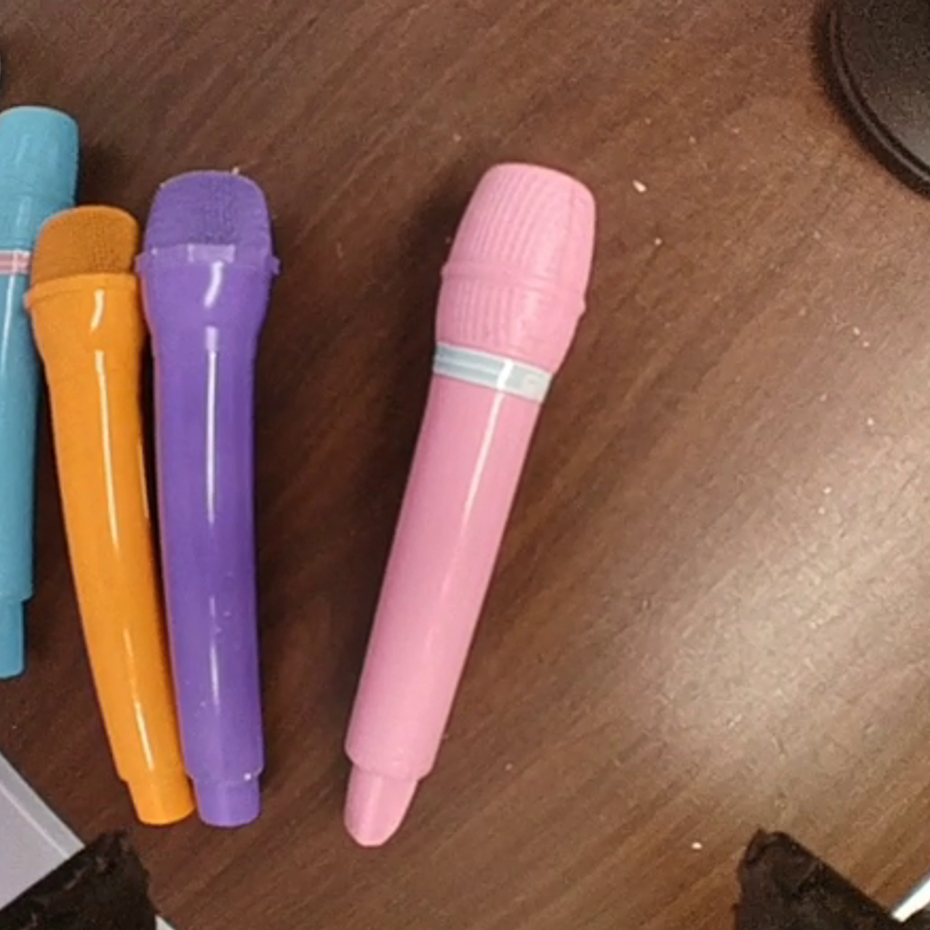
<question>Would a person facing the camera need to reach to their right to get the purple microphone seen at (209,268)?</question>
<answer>Yes.</answer>
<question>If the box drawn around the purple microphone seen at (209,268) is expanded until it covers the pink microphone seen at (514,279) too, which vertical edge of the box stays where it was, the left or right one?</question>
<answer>Left.</answer>
